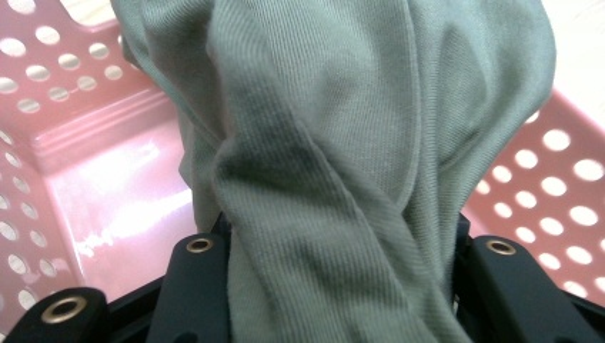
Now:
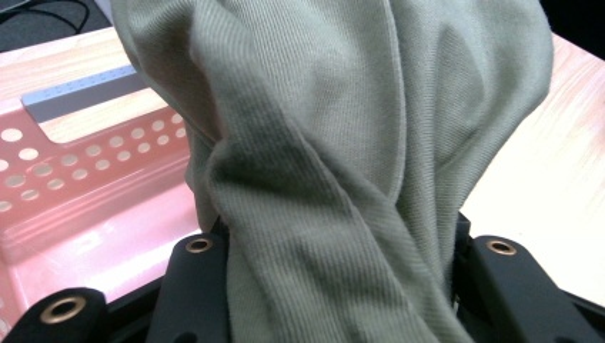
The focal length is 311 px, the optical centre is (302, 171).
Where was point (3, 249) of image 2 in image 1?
[36, 157]
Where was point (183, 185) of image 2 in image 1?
hidden
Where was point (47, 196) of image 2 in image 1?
[78, 98]
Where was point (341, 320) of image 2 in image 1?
moved
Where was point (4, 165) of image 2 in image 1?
[21, 47]
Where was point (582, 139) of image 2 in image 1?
out of view
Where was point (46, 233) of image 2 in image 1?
[81, 143]
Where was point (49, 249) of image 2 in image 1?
[85, 160]
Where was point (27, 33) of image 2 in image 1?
out of view
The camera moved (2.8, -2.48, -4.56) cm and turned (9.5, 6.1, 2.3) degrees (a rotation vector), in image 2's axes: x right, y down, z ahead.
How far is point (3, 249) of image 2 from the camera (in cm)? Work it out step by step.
In image 1: (36, 157)
Lens distortion: small
Without the rotation = (36, 157) rotated by (-9.5, -6.1, -2.3) degrees = (-30, 223)
Parallax in x = -30 − 3 = -33 px
Pixels from centre = -30 − 302 = -332 px
Depth = (focal length × move right − pixels from centre × move ahead) ÷ parallax = (311 × 2.8 − (-332) × (-4.56)) ÷ (-33) = (870.8 − 1513.92) ÷ (-33) = -643.12 ÷ (-33) = 19.5 cm
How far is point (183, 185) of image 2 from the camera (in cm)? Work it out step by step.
In image 1: hidden, so can't triangulate
Estimated depth ≈ 24.9 cm
